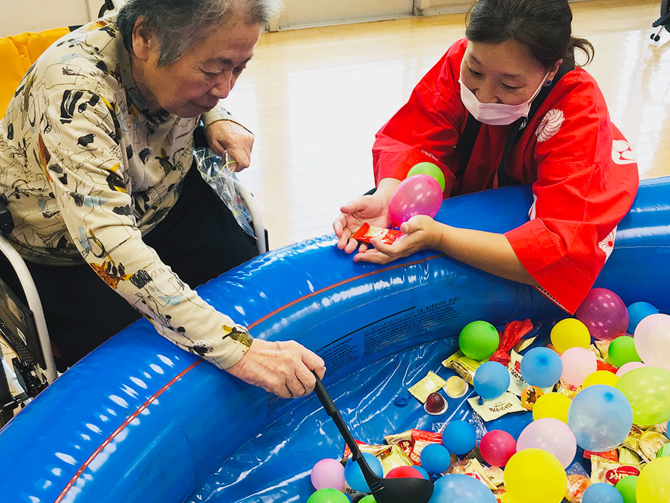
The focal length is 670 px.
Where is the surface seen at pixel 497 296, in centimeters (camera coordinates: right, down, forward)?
(41, 11, 171)

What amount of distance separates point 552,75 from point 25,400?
4.81 ft

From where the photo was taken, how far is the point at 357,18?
16.0 ft

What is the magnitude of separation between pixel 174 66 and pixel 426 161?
0.80 metres

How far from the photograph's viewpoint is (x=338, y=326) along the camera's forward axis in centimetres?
159

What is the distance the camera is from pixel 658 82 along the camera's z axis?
3.94 m

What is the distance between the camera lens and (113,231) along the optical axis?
46.8 inches

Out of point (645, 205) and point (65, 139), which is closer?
point (65, 139)

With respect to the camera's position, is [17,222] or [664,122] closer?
[17,222]

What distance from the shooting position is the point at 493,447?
4.70 ft

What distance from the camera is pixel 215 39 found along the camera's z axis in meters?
1.20

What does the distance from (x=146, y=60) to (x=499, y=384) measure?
103 cm

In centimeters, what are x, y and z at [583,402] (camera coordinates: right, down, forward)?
(51, 31, 139)

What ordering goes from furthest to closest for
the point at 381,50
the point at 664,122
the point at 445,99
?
the point at 381,50, the point at 664,122, the point at 445,99

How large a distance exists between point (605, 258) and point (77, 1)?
11.5 feet

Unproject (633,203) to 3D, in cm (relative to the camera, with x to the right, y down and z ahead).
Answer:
(78, -13, 175)

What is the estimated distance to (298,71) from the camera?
4.09m

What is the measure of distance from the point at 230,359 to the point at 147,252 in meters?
0.26

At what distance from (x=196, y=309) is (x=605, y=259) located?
96 centimetres

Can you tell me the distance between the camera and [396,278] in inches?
64.6

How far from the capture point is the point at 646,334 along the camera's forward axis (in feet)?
5.11

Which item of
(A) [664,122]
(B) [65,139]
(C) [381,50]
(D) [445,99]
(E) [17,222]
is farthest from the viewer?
(C) [381,50]

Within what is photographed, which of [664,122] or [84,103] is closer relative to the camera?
[84,103]
